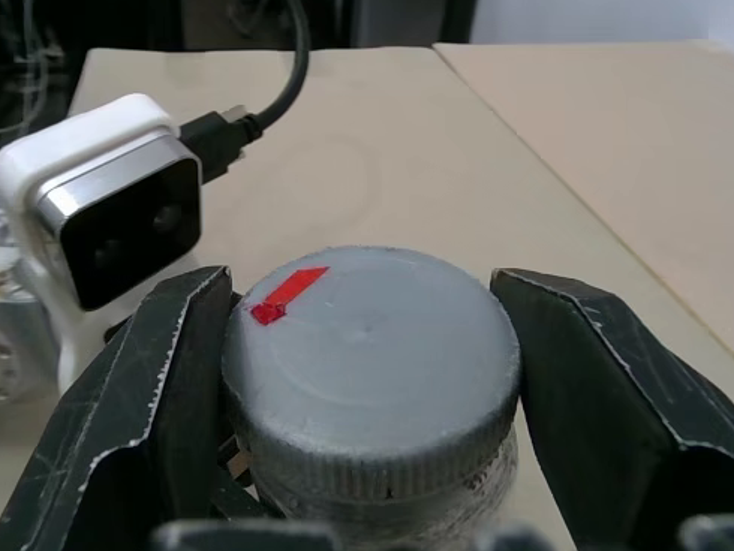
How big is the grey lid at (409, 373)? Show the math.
Real span ~ 4.2 cm
Edge pixels: (223, 373), (519, 373)
Span in the image = 519 - 223 = 296 px
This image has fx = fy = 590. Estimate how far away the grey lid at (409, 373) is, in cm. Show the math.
Distance from the camera = focal length * real span / span in the image = 590 * 4.2 / 296 = 8.4 cm
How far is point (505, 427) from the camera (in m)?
0.082
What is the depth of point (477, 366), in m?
0.084
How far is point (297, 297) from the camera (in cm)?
9.6
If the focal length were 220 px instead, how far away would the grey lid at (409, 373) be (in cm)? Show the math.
Distance from the camera = focal length * real span / span in the image = 220 * 4.2 / 296 = 3.1 cm
